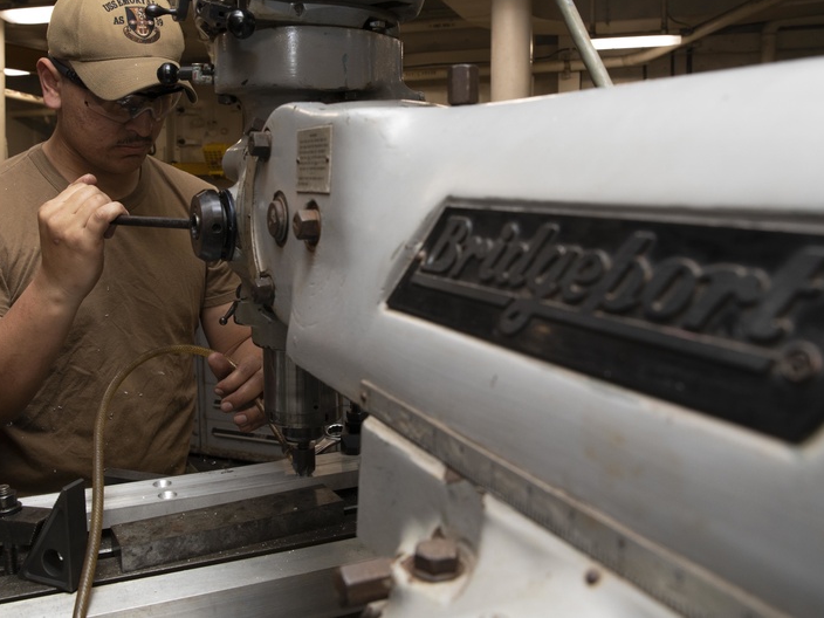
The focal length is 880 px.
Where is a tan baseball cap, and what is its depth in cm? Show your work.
Pixel: (114, 35)
Opposite edges: (54, 8), (178, 63)
Size in pixels = sqrt((178 - 54)**2 + (63 - 8)**2) = 136 px
Actual size ~ 22.7 cm
Distance from the camera = focal length * actual size / size in pixels = 880 * 22.7 / 136 = 146.9 cm
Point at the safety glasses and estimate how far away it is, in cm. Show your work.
Pixel: (125, 102)
Opposite edges: (50, 61), (170, 110)
Size in pixels = sqrt((170 - 50)**2 + (110 - 61)**2) = 130 px
Actual size ~ 22.1 cm
Distance from the camera = focal length * actual size / size in pixels = 880 * 22.1 / 130 = 149.6 cm
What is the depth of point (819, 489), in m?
0.550
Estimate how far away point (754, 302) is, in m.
0.588
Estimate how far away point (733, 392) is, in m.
0.587
